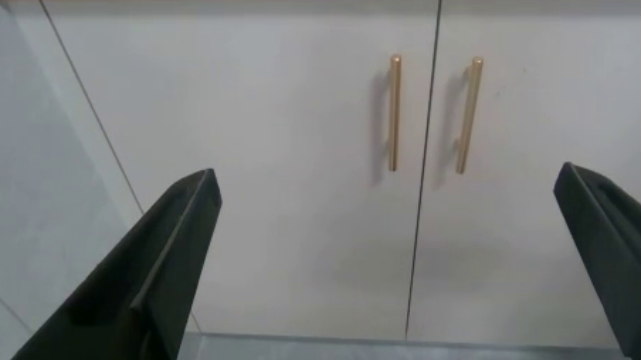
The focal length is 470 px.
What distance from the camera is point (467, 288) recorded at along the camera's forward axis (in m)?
0.745

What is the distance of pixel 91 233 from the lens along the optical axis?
64.3 centimetres

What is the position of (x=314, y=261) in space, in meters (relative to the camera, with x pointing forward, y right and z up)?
(0.737, -0.009, -0.130)

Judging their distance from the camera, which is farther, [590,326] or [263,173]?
[590,326]

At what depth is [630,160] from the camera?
1.753 feet

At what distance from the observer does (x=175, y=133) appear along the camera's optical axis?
590 millimetres

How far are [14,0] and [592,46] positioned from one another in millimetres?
581

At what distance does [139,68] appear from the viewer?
53.3 cm

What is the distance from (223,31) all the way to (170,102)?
0.393 feet

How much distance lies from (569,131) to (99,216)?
2.028 feet

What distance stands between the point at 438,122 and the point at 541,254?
11.60 inches

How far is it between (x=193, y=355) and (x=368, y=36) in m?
0.812

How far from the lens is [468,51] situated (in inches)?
18.40

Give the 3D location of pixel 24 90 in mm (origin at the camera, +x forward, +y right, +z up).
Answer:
(528, -317, 96)

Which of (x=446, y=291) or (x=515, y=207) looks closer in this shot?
(x=515, y=207)

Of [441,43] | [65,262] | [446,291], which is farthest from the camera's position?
[446,291]

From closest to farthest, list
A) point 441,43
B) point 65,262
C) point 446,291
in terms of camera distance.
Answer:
point 441,43 < point 65,262 < point 446,291

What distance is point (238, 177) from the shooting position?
629 millimetres

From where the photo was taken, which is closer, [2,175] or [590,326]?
[2,175]

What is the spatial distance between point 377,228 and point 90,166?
399mm

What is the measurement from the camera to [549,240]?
64.2 cm

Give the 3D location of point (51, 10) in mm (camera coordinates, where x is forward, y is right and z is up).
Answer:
(501, -272, 172)

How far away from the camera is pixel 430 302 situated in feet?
2.568
